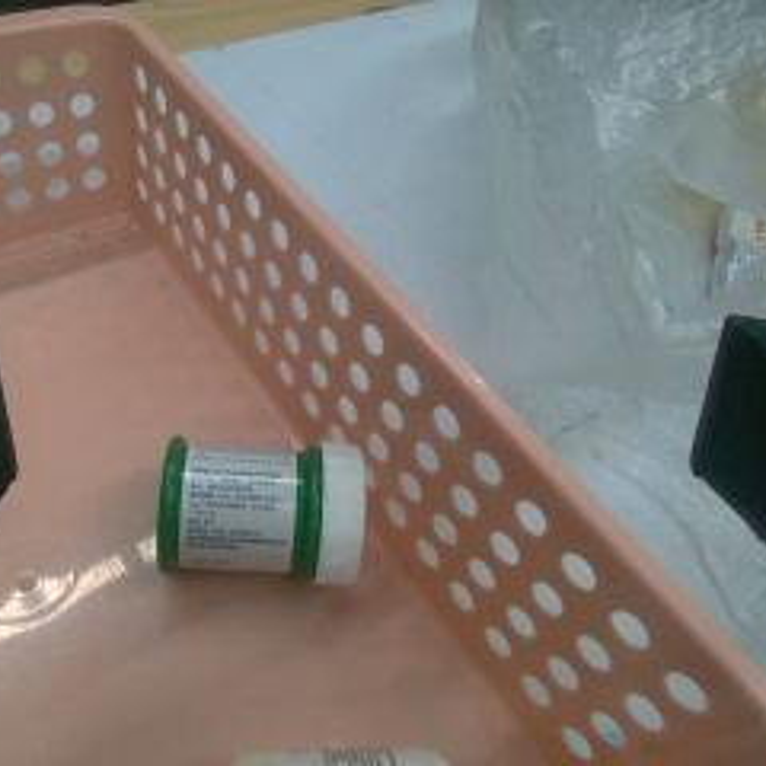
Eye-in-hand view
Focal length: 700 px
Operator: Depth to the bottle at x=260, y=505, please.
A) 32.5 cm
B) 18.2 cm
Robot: B
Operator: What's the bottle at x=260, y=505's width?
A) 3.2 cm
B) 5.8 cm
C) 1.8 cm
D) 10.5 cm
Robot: A
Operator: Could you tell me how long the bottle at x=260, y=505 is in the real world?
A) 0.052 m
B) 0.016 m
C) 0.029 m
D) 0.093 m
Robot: A
